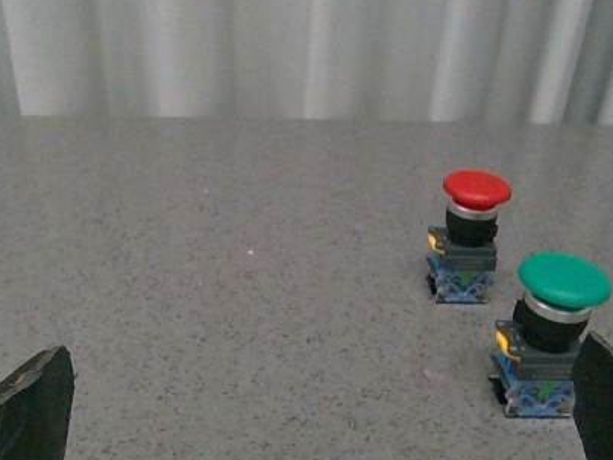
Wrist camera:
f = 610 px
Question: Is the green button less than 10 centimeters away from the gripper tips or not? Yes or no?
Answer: No.

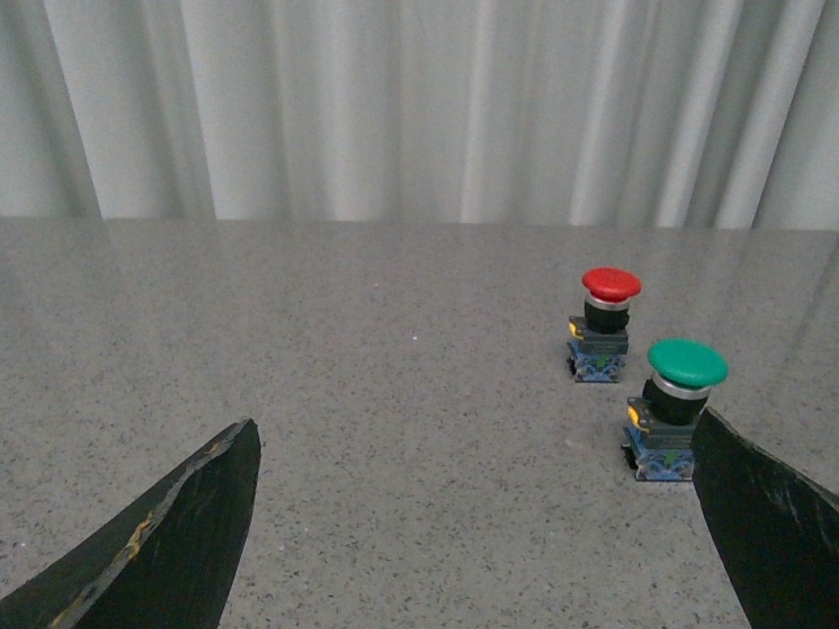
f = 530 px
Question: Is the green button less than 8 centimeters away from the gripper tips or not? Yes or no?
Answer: No.

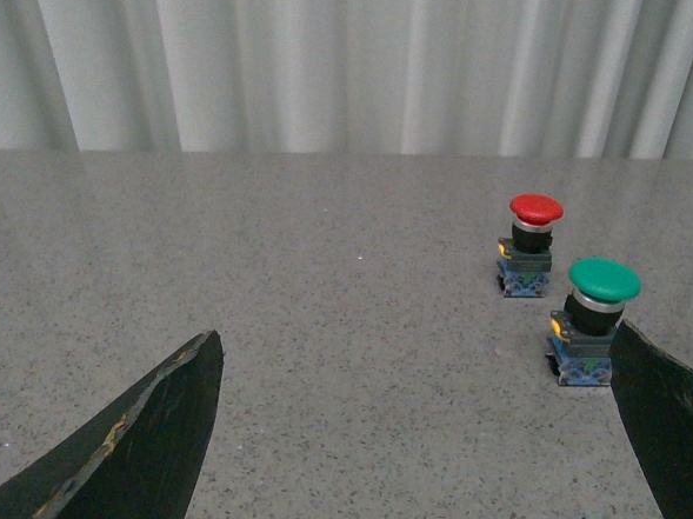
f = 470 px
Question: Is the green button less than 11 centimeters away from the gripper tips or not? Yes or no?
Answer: No.

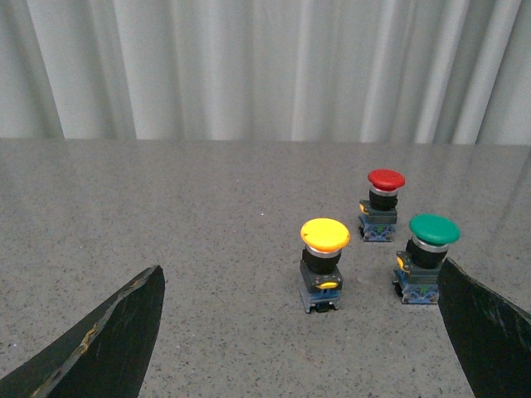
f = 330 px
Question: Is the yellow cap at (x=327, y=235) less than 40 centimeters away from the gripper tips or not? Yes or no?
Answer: Yes.

